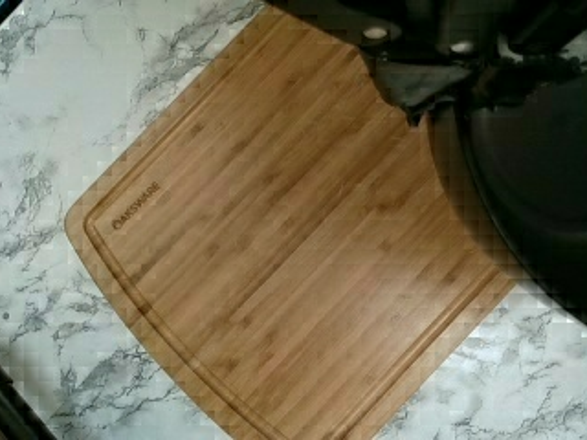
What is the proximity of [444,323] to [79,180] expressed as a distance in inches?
12.90

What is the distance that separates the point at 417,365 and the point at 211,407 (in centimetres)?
15.8

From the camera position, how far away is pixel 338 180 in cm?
44.3

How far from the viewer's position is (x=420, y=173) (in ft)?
1.418

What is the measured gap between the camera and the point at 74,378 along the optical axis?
478 mm

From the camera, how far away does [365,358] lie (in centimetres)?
42.3

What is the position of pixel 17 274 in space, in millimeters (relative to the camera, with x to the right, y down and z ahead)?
(-234, 46, 502)

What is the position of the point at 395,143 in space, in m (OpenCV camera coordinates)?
(0.080, -0.060, 0.439)

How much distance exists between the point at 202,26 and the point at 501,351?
366mm

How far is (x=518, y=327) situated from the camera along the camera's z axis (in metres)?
0.419

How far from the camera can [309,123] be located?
0.453 m

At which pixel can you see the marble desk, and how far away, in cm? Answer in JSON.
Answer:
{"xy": [19, 138], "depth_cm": 52.1}

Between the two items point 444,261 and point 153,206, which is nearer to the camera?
point 444,261

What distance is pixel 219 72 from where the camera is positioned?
0.476 metres

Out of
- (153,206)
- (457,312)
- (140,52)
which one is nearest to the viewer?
(457,312)

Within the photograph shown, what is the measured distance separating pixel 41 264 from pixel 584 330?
44.1 centimetres

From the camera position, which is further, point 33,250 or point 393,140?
point 33,250

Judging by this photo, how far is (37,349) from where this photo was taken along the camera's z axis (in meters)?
0.488
